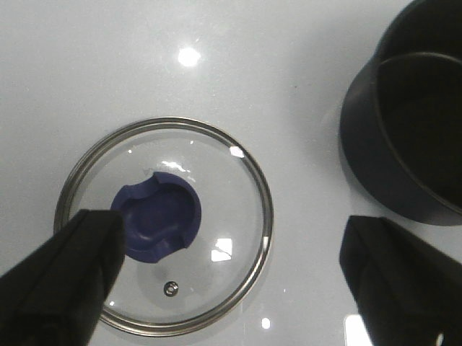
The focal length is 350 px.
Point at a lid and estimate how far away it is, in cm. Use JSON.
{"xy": [186, 184], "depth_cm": 24.1}
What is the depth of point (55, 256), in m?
0.086
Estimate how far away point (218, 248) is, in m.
0.287
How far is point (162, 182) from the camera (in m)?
0.238
